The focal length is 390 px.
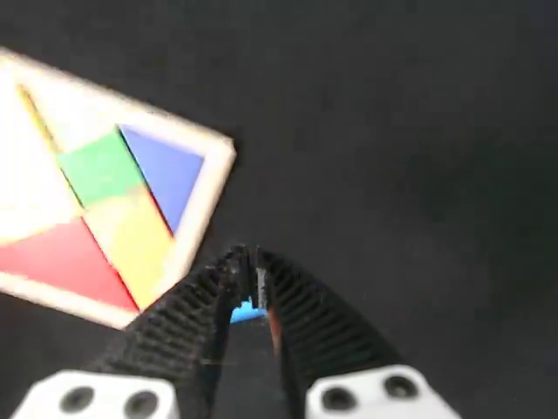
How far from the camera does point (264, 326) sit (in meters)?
0.235

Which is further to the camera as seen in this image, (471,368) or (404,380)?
(471,368)

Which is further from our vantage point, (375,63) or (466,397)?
(466,397)

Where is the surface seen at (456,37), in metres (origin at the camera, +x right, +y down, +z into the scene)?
(0.091, -0.083, 0.198)

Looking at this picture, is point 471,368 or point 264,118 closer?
point 264,118

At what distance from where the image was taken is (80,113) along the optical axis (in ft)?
0.646

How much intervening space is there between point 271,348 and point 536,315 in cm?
16.3

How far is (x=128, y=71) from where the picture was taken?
194 millimetres

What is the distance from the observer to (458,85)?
20.4cm

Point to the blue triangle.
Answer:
(246,311)

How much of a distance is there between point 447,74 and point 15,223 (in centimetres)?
23.6

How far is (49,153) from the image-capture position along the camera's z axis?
0.200 m

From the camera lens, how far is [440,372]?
250 mm

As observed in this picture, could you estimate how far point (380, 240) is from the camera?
0.734 feet

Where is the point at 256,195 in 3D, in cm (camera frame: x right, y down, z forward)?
(-0.9, -0.5, 21.3)

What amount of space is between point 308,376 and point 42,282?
7.50 inches

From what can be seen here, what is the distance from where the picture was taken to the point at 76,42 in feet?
0.623

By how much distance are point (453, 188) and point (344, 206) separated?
0.060 m
